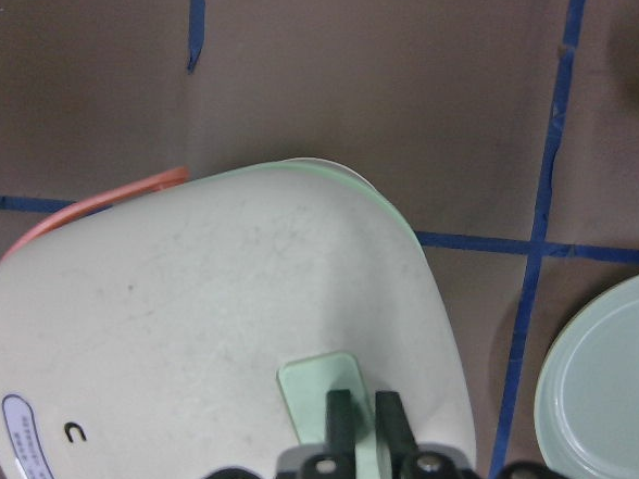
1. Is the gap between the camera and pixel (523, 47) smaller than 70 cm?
yes
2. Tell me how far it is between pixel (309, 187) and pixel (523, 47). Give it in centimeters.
22.6 cm
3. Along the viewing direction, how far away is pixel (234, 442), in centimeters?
17.9 cm
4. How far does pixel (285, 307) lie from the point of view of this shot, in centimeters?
17.2 cm
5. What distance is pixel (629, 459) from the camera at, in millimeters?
371 mm
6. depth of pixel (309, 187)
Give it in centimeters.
17.8 cm
